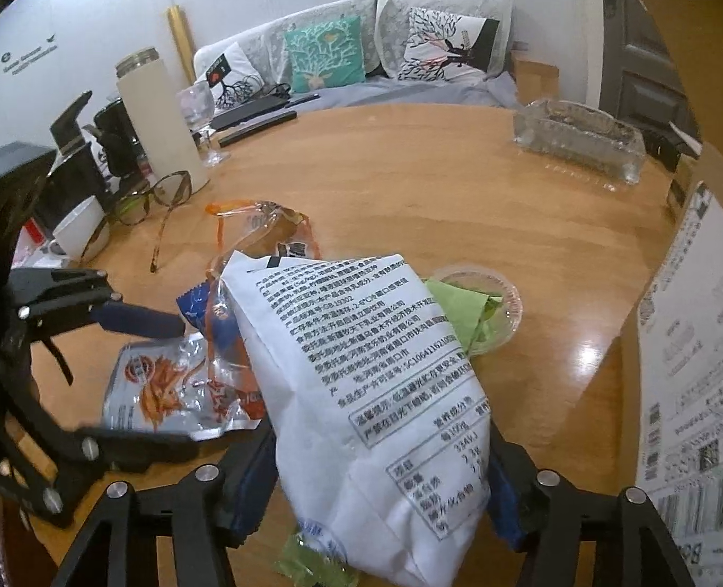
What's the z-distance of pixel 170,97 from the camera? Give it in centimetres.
28.5 cm.

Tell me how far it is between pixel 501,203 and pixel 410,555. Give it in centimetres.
23.8 cm.

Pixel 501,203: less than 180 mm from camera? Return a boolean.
False

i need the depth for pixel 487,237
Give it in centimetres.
20.3 cm.

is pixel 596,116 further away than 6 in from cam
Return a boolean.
True

